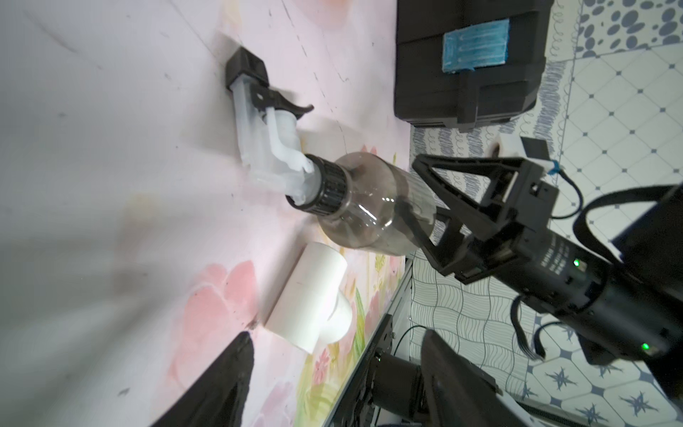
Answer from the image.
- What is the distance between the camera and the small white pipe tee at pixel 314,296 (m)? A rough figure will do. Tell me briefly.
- About 0.15m.
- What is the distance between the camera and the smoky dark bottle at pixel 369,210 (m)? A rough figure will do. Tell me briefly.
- About 0.15m.
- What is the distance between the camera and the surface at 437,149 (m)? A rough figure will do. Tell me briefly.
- About 0.54m.
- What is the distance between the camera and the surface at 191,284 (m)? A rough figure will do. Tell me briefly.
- About 0.11m.
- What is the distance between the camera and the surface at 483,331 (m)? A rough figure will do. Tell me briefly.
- About 0.57m.
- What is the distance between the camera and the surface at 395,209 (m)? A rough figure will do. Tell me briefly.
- About 0.17m.
